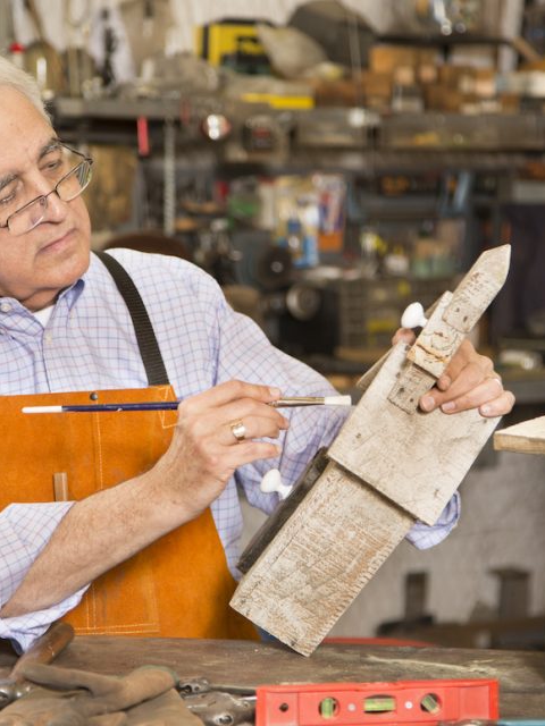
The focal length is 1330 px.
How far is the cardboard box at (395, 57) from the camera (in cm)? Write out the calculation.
Edge pixels: (369, 57), (421, 61)
True size ≈ 21.5 cm
Apparent size = √((421 - 369)² + (61 - 57)²) = 52 px
Depth = focal length · true size / apparent size = 1330 · 21.5 / 52 = 549.9 cm
